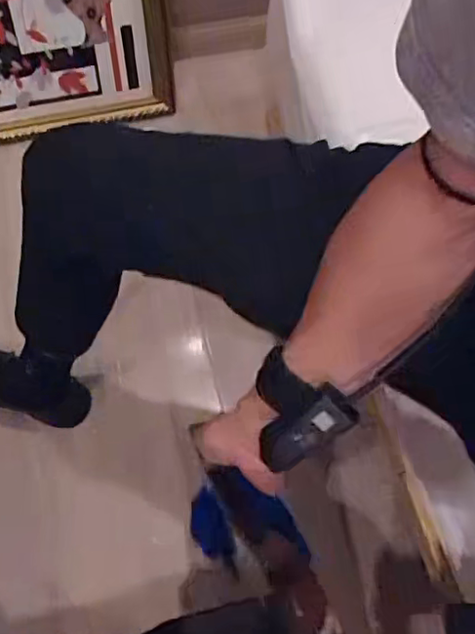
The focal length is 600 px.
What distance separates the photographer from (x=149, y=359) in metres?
0.975

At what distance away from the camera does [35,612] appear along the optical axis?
0.861m

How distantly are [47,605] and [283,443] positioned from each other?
0.613 metres

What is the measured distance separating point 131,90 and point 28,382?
656 millimetres

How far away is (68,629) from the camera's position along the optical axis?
0.853 m

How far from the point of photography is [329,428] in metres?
0.429

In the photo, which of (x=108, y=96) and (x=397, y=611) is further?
(x=108, y=96)

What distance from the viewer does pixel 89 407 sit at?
3.163 ft

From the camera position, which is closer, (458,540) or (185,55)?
(458,540)

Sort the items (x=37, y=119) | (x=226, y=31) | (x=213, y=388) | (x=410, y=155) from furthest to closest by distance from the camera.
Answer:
1. (x=226, y=31)
2. (x=37, y=119)
3. (x=213, y=388)
4. (x=410, y=155)

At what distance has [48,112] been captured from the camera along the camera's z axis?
47.03 inches

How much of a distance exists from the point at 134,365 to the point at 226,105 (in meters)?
0.715

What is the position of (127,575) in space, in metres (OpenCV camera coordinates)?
(-0.162, 0.368, 0.886)

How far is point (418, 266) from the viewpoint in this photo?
1.255 feet

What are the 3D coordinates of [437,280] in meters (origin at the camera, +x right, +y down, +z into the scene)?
(0.123, -0.024, 0.387)

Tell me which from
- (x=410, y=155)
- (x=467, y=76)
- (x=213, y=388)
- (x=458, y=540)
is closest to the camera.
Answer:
(x=467, y=76)

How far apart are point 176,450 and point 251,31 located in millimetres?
996

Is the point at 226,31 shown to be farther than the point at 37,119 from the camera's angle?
Yes

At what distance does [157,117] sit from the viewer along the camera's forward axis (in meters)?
1.285

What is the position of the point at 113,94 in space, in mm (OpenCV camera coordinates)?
(-263, -473, 1206)

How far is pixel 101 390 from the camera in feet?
3.179

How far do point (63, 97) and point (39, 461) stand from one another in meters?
0.731

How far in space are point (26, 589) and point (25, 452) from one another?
0.191m
